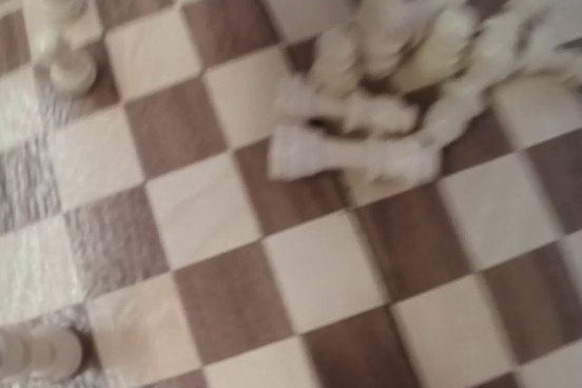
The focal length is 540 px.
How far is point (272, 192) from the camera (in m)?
0.166
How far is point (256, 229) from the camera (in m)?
0.164
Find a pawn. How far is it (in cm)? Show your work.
Position in the image: (72, 66)
Endpoints: (50, 78), (79, 50)
Size in pixels = √((79 − 50)² + (78 − 50)²) = 40 px
Actual size ≈ 1.4 cm
Distance = focal length × actual size / size in pixels = 540 × 1.4 / 40 = 18.9 cm
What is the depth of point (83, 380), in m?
0.159
